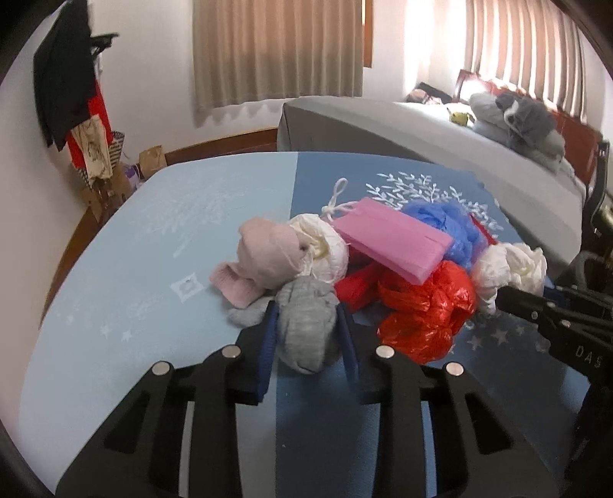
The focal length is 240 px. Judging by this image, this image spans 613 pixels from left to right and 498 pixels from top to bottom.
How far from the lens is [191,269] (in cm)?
18.2

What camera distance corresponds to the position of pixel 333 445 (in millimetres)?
92

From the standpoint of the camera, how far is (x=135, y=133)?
4.339 ft

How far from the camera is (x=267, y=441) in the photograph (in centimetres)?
9.3

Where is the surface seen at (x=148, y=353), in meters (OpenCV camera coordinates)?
(-0.111, 0.070, 0.124)

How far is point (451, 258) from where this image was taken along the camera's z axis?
5.56 inches

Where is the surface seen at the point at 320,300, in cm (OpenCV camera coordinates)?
(0.6, 2.4, 11.4)

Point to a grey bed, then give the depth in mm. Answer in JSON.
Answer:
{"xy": [422, 130], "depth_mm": 792}

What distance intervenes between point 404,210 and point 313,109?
4.065 ft

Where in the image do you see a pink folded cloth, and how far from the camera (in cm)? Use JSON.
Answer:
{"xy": [395, 238], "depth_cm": 13.4}

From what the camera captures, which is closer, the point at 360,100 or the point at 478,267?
the point at 478,267

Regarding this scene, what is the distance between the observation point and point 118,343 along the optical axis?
0.12 metres

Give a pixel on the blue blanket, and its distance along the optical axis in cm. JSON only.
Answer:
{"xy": [161, 245], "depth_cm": 20.4}

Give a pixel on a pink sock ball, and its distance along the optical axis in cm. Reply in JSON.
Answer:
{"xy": [264, 257], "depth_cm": 11.9}

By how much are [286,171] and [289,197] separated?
7.1cm

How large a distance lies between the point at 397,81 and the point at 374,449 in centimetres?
302.3

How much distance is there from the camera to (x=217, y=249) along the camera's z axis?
0.20 m

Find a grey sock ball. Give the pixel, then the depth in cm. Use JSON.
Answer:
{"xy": [307, 326], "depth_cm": 10.3}

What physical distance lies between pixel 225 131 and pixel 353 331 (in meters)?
2.08

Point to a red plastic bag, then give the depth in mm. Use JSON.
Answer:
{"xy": [425, 310], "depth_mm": 112}

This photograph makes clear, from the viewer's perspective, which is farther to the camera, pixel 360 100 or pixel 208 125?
pixel 208 125

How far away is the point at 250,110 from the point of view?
5.552 feet

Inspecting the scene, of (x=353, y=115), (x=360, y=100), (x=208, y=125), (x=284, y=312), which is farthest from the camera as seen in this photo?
(x=208, y=125)
